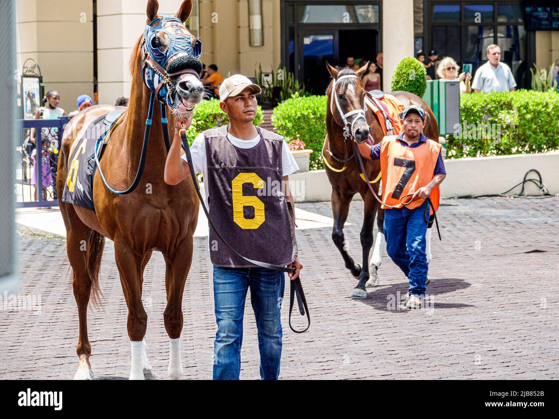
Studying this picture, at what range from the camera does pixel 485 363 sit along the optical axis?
560cm

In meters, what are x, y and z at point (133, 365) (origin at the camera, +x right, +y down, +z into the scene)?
(-0.94, 1.00, 5.01)

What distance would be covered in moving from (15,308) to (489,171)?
33.5 ft

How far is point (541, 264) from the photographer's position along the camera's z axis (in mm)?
9486

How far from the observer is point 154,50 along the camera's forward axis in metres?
4.54

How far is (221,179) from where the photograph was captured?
4161 millimetres

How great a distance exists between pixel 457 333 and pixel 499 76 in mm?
11213

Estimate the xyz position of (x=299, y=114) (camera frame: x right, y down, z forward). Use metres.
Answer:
(0.37, -1.79, 14.78)

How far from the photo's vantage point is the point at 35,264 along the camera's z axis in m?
9.96

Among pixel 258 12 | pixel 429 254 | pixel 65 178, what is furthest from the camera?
pixel 258 12

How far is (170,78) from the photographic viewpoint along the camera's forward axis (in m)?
4.37

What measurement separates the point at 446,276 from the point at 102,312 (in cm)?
393

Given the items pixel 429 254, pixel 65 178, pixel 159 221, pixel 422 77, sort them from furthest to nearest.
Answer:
1. pixel 422 77
2. pixel 429 254
3. pixel 65 178
4. pixel 159 221

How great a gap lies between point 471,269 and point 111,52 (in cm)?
935

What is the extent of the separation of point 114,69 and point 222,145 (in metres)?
12.2

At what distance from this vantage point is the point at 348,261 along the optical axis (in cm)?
854

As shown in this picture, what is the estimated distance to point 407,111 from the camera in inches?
294

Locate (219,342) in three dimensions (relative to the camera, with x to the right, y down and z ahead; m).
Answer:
(-0.31, 0.70, 4.09)

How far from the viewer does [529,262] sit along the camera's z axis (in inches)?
378

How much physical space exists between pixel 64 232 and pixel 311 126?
5.30 metres

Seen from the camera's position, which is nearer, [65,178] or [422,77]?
[65,178]
